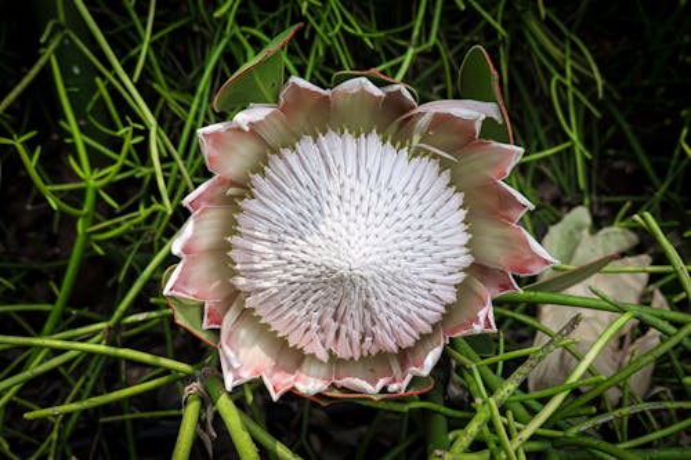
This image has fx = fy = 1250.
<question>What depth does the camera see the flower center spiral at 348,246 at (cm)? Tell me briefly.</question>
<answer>Around 51.5cm.</answer>
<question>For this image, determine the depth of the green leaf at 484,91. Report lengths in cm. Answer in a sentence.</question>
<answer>The depth is 51.6cm.</answer>
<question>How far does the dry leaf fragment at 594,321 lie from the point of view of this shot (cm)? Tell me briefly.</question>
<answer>Depth: 63.7cm.</answer>
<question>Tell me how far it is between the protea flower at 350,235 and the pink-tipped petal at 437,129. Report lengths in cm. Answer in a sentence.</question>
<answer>The distance is about 5.9cm.</answer>
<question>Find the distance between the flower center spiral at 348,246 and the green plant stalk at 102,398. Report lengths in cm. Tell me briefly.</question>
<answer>Best guess: 12.2cm.</answer>
